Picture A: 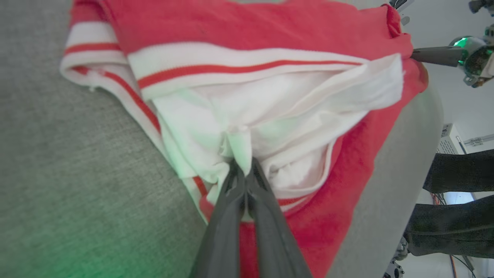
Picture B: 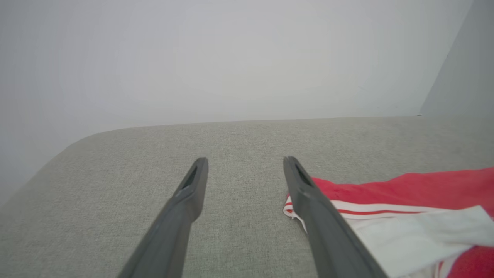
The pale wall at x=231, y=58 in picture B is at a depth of 50.0 centimeters.
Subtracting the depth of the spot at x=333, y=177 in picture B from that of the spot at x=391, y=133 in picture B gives 9.5 centimeters.
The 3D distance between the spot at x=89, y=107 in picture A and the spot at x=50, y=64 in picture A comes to 2.9 centimeters.
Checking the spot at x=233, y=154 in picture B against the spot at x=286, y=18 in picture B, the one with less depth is the spot at x=233, y=154 in picture B.
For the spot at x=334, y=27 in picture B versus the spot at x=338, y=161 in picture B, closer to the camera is the spot at x=338, y=161 in picture B.
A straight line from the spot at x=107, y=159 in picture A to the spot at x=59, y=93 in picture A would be 3.7 centimeters long.
